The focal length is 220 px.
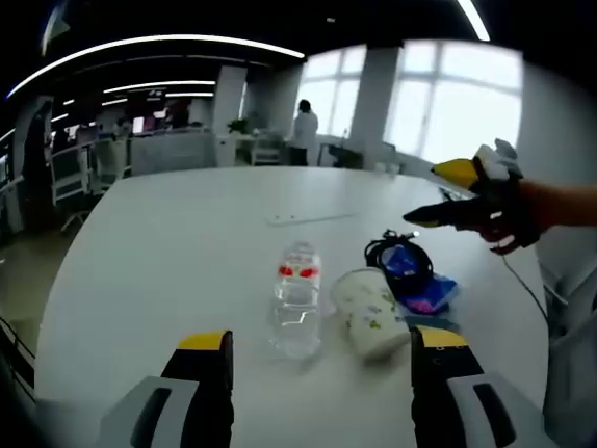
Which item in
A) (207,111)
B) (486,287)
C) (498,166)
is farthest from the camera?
(207,111)

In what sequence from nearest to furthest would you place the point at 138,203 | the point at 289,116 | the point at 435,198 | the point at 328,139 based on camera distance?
1. the point at 138,203
2. the point at 435,198
3. the point at 328,139
4. the point at 289,116

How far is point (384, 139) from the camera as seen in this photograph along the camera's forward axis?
2.653 meters

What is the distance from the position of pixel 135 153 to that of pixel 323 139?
3.189 metres

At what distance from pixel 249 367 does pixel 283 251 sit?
211 millimetres

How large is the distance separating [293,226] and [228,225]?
135mm

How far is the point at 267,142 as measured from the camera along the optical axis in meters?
3.241

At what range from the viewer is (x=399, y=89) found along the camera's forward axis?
2.320 meters

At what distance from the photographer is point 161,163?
2.679 feet

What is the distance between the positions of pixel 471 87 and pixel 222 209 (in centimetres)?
281.3

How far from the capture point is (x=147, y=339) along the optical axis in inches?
6.57

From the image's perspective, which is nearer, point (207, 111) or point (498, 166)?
point (498, 166)

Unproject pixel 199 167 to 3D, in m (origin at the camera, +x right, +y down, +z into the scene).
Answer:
(-0.470, -0.268, 0.942)

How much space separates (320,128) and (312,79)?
112.9cm

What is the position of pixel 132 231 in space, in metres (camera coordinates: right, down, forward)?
(-0.334, 0.008, 0.350)

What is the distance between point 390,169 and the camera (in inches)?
55.56

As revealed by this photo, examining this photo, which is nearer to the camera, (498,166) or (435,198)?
(498,166)

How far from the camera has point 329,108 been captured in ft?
11.149

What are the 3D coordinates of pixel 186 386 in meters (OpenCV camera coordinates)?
(-0.042, 0.056, 0.055)

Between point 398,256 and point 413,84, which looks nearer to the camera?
point 398,256

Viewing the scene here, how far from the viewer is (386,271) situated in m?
0.296

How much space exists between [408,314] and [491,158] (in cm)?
22.2

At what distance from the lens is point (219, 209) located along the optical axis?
1.618 feet
